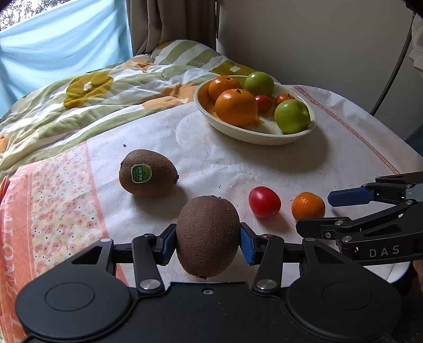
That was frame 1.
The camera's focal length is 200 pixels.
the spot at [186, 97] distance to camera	673 millimeters
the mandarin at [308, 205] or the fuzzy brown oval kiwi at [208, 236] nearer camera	The fuzzy brown oval kiwi
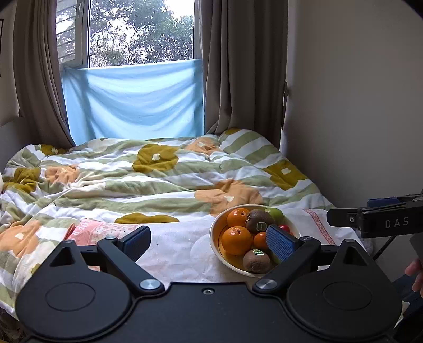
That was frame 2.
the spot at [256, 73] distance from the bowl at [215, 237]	1253 millimeters
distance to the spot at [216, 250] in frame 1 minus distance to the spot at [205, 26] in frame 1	-946 millimeters
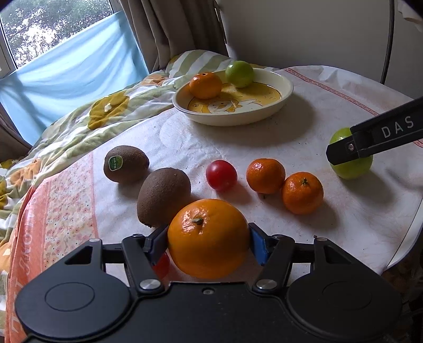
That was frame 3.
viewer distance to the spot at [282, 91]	292 millimeters
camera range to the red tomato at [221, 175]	190 millimeters
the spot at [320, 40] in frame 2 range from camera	805 millimeters
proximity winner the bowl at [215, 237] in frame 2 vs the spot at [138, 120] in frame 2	The bowl at [215, 237] in frame 2
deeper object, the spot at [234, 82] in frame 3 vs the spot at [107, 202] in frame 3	The spot at [234, 82] in frame 3
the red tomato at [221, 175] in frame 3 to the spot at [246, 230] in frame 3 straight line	76 millimeters
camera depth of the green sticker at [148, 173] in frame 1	184 millimeters
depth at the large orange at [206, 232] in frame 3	116 millimeters
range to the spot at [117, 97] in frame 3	840 millimeters
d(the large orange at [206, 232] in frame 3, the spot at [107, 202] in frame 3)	170 millimeters
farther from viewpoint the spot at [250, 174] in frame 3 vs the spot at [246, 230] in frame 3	The spot at [250, 174] in frame 3
